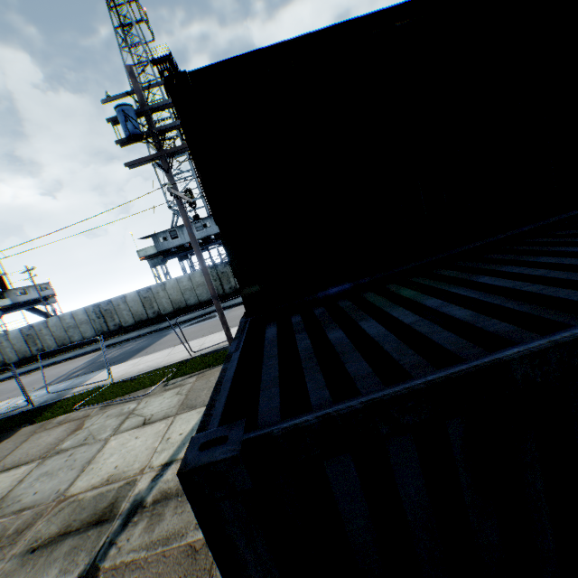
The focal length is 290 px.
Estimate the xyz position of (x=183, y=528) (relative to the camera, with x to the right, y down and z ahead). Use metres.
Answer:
(-1.66, 3.78, 4.56)

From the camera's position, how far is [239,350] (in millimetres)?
2531

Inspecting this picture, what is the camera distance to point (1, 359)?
1033 inches

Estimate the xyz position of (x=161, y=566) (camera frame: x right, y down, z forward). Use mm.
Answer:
(-1802, 3915, 4074)

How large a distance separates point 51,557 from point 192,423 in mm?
3249

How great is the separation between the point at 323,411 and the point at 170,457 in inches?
261

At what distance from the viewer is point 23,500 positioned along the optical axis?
6586 mm

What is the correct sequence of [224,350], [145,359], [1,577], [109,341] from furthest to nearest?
[109,341]
[145,359]
[224,350]
[1,577]

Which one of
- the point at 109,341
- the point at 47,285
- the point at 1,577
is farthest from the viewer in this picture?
the point at 47,285

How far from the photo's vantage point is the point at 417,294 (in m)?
2.84

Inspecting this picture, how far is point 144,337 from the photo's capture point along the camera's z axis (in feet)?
74.5

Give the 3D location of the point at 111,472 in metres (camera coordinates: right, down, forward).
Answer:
(-4.04, 4.18, 6.57)

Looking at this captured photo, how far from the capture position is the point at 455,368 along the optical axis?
135 cm

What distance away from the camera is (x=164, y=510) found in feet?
16.5

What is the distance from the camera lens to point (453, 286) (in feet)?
9.00

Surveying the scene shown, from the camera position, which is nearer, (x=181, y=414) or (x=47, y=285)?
(x=181, y=414)

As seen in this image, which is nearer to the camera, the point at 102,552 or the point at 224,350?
the point at 102,552

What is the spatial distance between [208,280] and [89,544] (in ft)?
21.6

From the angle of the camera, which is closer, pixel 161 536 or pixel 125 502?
pixel 161 536

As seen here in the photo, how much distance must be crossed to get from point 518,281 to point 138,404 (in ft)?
36.2

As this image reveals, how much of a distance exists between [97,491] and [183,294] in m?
21.2

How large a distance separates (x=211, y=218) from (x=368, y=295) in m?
27.7

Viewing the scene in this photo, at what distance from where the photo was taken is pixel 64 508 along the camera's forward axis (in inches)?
232
